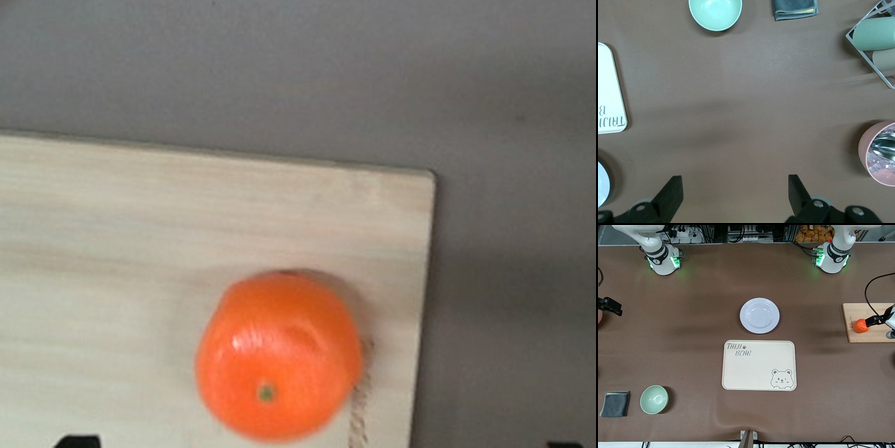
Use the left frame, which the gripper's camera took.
which of the orange at (278, 353) and the wooden board at (75, 306) does the camera see from farther away
Answer in a sentence.

Measured from the camera, the farther of the orange at (278, 353) and the wooden board at (75, 306) is the wooden board.

What's the actual width across the orange at (278, 353)? Give it in inches. Answer in a sentence.

The physical width of the orange at (278, 353) comes out to 2.7 inches.

